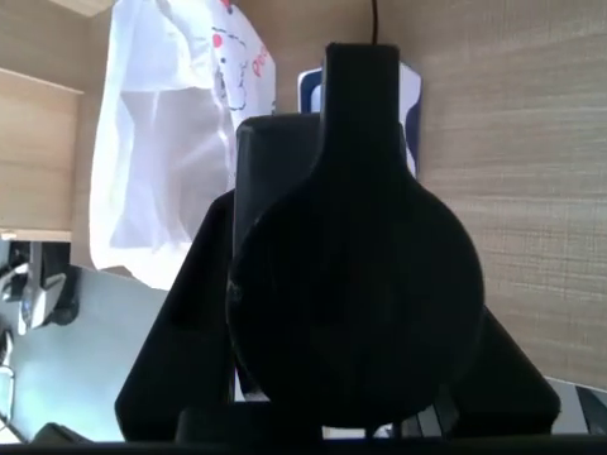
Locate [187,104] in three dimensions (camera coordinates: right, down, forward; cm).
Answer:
(-15.9, -17.0, 55.5)

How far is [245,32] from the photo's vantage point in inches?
16.37

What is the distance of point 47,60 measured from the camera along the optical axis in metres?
0.696

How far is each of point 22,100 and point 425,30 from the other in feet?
2.260

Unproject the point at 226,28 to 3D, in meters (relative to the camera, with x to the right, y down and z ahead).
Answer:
(-0.074, -0.192, 0.391)

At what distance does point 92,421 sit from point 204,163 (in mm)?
2079

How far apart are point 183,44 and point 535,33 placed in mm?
352

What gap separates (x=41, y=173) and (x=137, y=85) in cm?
42.2

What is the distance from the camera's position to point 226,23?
39.1 cm

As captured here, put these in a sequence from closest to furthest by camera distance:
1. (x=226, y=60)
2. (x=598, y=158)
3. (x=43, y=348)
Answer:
1. (x=598, y=158)
2. (x=226, y=60)
3. (x=43, y=348)

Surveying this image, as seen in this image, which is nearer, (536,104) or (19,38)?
(536,104)

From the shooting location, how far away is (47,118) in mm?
731

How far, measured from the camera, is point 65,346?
2277 mm

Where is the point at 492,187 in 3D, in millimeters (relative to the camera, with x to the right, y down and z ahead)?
(154, -33, 353)

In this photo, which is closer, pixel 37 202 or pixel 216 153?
pixel 216 153

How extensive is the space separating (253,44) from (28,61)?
0.497 m

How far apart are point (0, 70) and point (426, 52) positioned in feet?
2.229

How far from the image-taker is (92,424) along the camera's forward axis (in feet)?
6.681

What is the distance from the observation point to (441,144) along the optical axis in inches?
14.89

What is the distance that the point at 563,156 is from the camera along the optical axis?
32.6cm

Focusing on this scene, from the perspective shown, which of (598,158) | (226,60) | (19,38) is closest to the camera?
(598,158)

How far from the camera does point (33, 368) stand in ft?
8.185

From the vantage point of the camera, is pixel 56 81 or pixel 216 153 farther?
pixel 56 81
